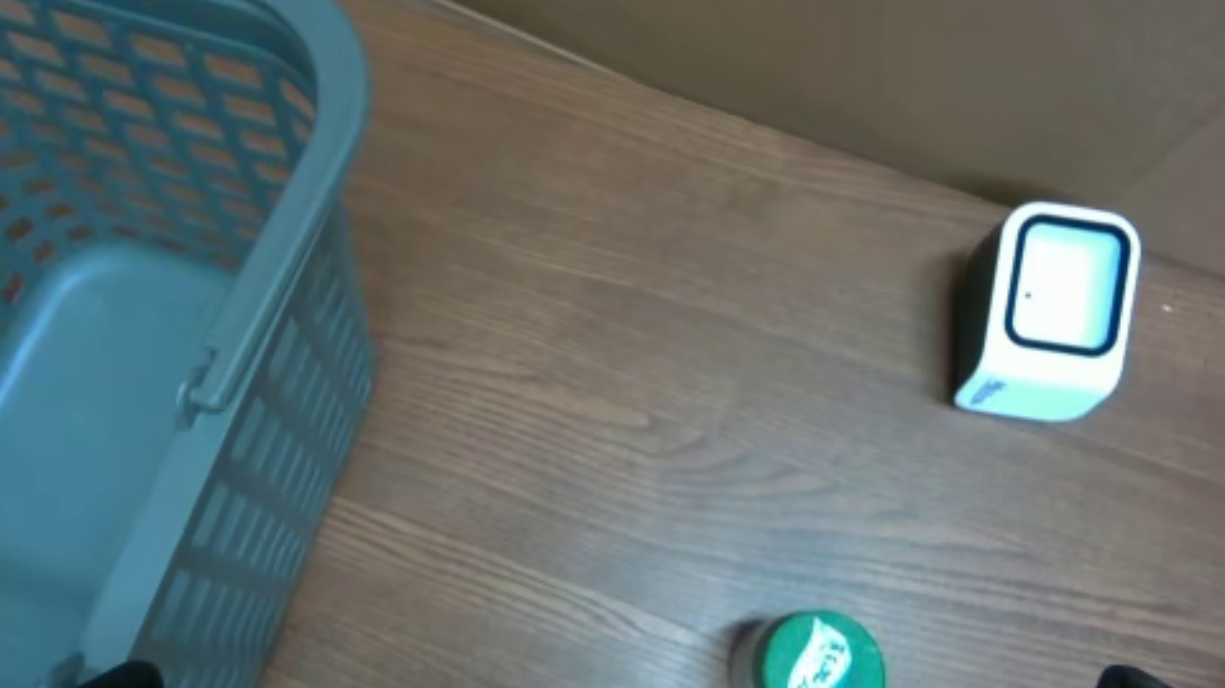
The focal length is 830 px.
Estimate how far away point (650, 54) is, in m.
0.634
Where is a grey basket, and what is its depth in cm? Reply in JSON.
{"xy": [72, 367], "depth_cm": 53.1}
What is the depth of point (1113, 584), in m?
0.541
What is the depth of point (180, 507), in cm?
25.8
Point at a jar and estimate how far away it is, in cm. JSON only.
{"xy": [806, 661], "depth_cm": 43.4}
